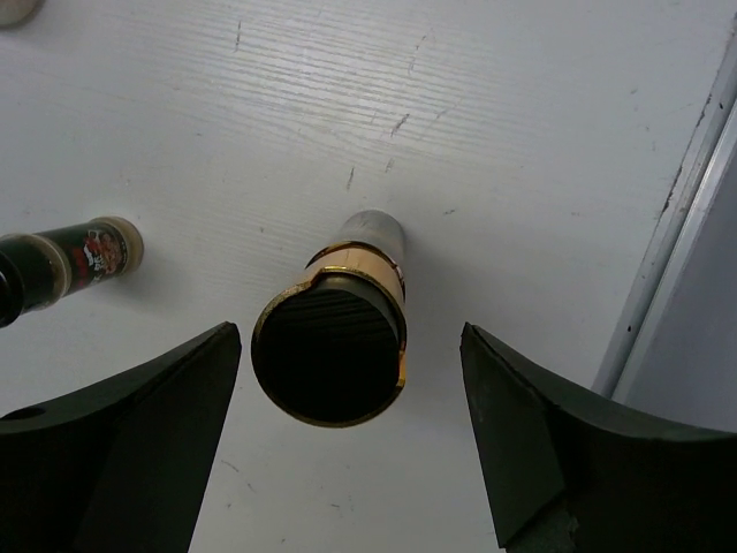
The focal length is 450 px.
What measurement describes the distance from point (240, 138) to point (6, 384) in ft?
0.85

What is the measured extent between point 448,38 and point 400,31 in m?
0.03

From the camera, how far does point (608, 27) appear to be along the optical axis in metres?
0.25

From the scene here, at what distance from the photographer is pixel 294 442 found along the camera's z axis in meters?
0.33

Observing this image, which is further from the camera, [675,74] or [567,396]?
[675,74]

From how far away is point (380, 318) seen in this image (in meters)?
0.12

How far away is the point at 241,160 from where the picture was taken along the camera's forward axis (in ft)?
0.92

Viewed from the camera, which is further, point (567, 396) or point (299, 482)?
point (299, 482)

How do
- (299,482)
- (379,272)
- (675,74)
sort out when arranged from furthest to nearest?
(299,482) → (675,74) → (379,272)

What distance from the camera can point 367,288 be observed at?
0.417ft

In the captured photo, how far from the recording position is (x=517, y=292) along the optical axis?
29.0cm

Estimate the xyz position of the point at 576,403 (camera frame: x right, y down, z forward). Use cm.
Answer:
(3.8, 2.2, 8.2)

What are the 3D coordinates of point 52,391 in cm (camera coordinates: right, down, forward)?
(-23.6, 8.0, 33.3)

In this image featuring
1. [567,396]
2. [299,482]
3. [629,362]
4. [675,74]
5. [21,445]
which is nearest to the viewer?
[21,445]

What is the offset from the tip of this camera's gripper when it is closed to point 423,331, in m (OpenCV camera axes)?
(0.042, 0.015, 0.152)

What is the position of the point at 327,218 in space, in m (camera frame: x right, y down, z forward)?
(-0.026, -0.041, 0.285)

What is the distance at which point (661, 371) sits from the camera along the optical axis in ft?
1.01

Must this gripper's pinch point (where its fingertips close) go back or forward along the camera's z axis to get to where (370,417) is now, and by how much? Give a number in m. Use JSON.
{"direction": "back", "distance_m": 0.023}

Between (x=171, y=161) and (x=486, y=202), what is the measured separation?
0.652 ft

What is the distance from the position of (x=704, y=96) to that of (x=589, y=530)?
28.2cm

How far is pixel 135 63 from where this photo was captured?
26.8cm

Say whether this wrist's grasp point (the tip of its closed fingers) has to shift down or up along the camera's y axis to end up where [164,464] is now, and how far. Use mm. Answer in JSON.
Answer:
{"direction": "down", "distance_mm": 22}

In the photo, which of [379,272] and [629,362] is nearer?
[379,272]

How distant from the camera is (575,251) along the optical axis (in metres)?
0.28

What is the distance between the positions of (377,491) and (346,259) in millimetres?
253

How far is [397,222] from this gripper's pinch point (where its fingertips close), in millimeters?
146

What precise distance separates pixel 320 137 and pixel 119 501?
232 millimetres
